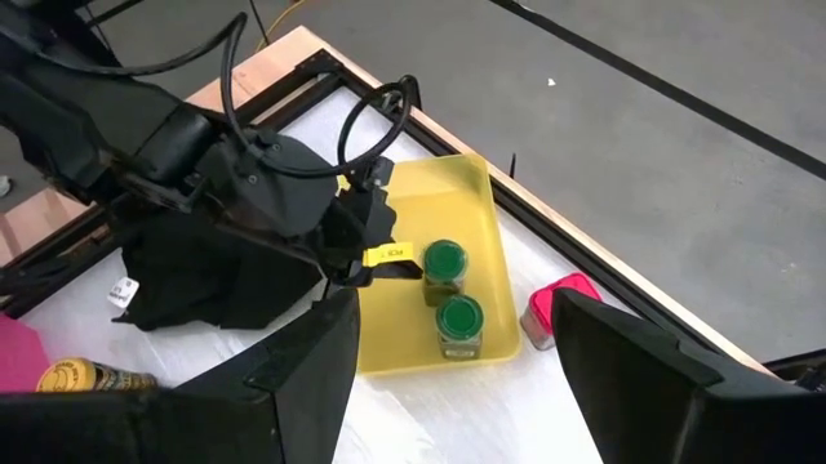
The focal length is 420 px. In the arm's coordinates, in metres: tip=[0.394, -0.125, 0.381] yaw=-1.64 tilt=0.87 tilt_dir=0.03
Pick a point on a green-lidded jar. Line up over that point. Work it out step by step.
Green-lidded jar: at (460, 316)
Going straight down, the gripper lands at: (469, 426)
Error right in the picture ≈ -0.004 m
Error up in the picture ≈ 0.086 m
Picture right, in the arm's axes = (cos(yaw), sin(yaw)) = (cos(-1.64), sin(-1.64)) = (-0.069, -0.998)
Picture up, in the arm's axes = (-sin(yaw), cos(yaw)) = (0.998, -0.069)
Move = error right × picture right + error up × picture up = -0.004 × (-0.069, -0.998) + 0.086 × (0.998, -0.069) = (0.086, -0.002) m
Goal = tip + move = (0.394, -0.125) + (0.086, -0.002) = (0.480, -0.127) m
Length of the move = √(0.086² + (-0.002)²) = 0.086 m
Lined up before the move (within 0.02 m)? 0.086 ≥ 0.02, so no
